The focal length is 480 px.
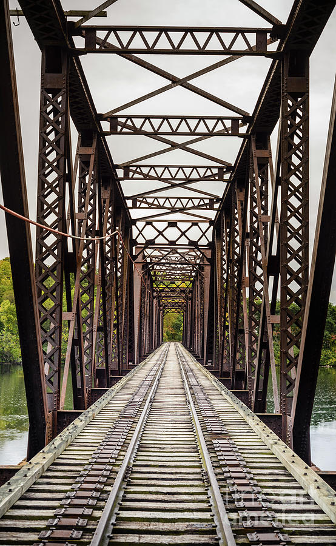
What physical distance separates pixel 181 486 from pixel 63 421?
12.0 feet

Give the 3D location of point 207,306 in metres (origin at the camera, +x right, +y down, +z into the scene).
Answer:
(2.23, 1.89, 27.45)

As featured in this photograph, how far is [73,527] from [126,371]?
14.8 m

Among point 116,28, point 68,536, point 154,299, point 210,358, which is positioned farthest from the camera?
point 154,299

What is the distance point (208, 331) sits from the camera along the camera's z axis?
2609 cm

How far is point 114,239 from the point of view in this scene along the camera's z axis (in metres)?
17.0

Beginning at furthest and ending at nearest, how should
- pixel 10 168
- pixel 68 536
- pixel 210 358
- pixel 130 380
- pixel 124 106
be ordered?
1. pixel 210 358
2. pixel 130 380
3. pixel 124 106
4. pixel 10 168
5. pixel 68 536

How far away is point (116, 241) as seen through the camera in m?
17.0

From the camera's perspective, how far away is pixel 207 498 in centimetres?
476

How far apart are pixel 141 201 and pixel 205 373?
24.8 ft

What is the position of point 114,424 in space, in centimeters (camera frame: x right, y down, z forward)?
(-88, 252, 801)

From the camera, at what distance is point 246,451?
651 cm

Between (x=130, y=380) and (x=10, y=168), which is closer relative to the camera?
(x=10, y=168)

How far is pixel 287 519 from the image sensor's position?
4.25m

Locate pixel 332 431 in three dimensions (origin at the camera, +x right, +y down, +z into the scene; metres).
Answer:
(7.22, 6.95, 21.17)

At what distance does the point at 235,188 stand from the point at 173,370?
830 centimetres

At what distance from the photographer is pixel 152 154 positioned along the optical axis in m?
14.5

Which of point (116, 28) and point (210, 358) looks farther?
point (210, 358)

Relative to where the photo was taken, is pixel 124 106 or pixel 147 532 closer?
pixel 147 532

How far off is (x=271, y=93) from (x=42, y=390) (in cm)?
757

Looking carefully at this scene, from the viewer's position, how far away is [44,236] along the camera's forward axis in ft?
29.2

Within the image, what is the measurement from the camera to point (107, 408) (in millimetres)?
9570

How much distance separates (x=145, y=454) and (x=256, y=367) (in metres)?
4.96
